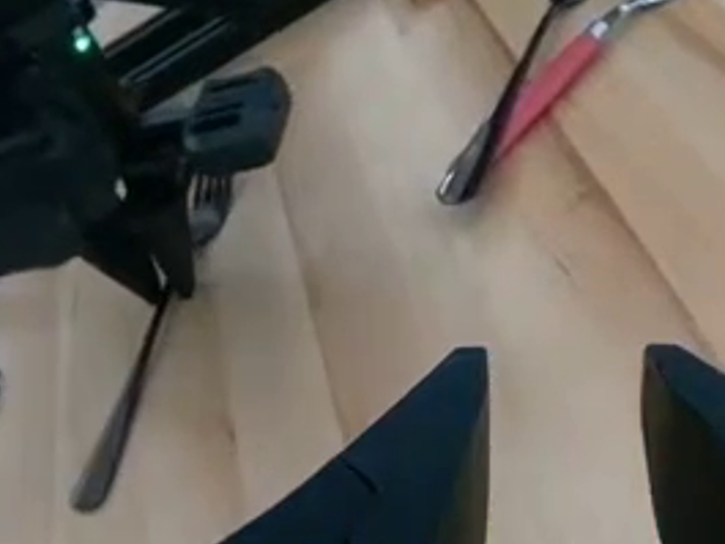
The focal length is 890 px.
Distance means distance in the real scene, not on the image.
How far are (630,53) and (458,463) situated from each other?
362mm

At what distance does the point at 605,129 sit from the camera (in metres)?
0.375

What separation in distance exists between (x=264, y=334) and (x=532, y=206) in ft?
0.439

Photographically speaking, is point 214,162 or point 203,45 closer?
point 214,162

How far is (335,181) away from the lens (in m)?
0.449

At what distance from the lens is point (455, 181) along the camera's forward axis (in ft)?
1.281

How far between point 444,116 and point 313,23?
0.155m

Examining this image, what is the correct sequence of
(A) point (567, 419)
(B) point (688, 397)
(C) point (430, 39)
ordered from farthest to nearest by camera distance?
(C) point (430, 39) → (A) point (567, 419) → (B) point (688, 397)

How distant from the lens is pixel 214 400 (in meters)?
0.402

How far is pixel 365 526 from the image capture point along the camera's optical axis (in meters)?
0.064

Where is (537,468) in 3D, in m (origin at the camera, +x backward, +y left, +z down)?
(-0.302, -0.061, 0.067)

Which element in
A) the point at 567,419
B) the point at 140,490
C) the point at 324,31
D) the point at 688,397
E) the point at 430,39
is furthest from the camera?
the point at 324,31

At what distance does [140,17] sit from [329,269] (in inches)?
12.67

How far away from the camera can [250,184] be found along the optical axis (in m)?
0.484

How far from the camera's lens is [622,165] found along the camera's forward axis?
1.178 feet

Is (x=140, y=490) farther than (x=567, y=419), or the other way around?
(x=140, y=490)

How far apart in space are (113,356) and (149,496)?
0.091 meters

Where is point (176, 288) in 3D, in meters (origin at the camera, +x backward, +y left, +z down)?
(-0.447, 0.088, 0.007)

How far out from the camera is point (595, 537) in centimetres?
27.8

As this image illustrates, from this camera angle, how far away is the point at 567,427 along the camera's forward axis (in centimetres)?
30.5

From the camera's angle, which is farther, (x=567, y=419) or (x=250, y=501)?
(x=250, y=501)

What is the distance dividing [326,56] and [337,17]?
34 mm

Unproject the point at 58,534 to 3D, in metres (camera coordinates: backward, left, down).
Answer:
(-0.404, 0.126, 0.111)
